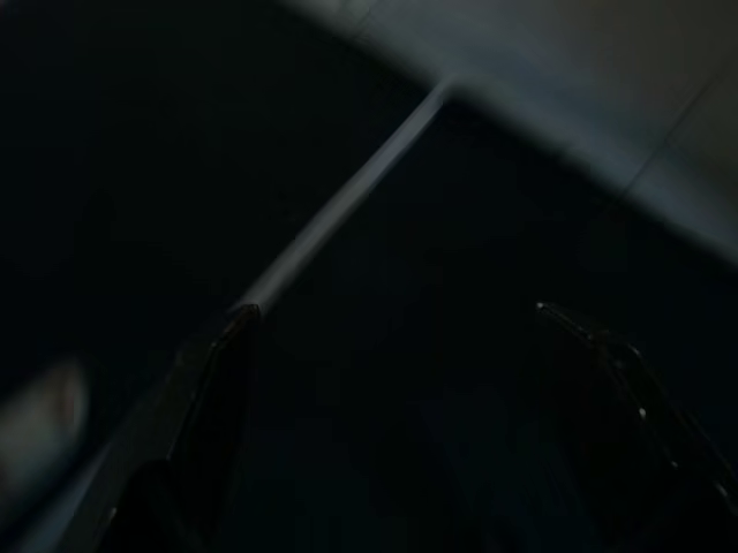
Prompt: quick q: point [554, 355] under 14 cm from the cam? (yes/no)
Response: yes

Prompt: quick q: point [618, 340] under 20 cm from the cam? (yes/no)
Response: yes

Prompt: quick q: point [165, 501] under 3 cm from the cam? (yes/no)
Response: no

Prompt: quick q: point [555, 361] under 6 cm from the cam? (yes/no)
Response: no

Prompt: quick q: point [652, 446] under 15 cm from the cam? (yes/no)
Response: yes

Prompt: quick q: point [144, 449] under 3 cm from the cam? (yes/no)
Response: no

